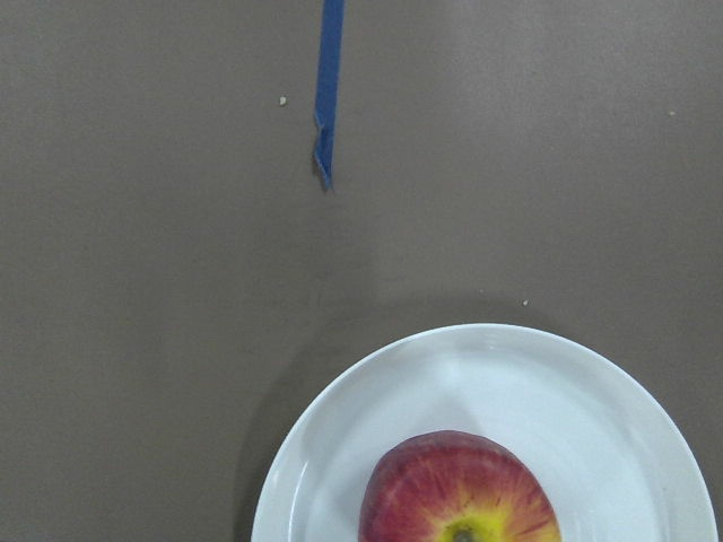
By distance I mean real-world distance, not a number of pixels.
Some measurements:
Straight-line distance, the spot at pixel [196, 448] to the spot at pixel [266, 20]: twenty centimetres.
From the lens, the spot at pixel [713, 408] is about twenty-three centimetres away.
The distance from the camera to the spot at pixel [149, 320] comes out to twenty-four centimetres.
